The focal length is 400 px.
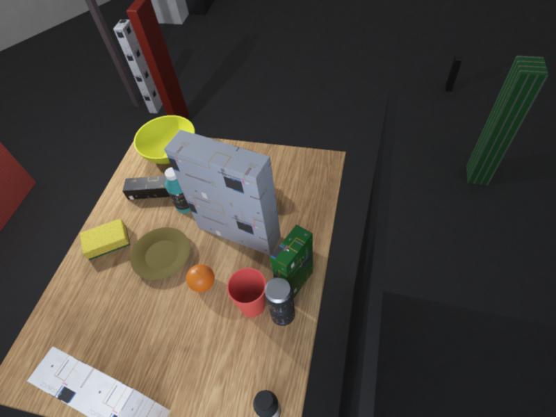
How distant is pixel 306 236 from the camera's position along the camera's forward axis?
77.9cm

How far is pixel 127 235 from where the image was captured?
101.5 cm

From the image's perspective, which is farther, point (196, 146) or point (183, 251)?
point (183, 251)

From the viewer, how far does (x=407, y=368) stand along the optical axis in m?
1.60

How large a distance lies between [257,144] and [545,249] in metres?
1.52

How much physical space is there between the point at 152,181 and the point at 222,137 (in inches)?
56.69

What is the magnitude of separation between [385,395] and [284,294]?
1058mm

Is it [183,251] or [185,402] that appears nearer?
[185,402]

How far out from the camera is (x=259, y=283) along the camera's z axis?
0.85 meters

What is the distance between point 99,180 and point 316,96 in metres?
1.45

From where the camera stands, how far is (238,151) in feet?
2.50

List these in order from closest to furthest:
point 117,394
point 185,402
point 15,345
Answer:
point 117,394
point 185,402
point 15,345

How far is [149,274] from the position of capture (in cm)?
93.5

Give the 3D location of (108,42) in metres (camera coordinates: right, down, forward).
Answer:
(-0.984, -0.963, 2.316)

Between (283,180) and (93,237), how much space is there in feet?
1.66

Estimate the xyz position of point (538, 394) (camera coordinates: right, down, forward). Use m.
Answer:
(0.988, 0.704, 1.510)

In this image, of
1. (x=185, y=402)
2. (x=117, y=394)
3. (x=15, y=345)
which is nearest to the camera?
(x=117, y=394)

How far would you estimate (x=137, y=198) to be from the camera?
3.561 ft

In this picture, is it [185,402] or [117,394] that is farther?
[185,402]

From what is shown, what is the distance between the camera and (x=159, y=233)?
1002 mm

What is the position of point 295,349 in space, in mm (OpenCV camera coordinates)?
(35, 291, 820)

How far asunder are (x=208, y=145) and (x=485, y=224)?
1663 mm

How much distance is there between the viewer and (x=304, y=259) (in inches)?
32.11
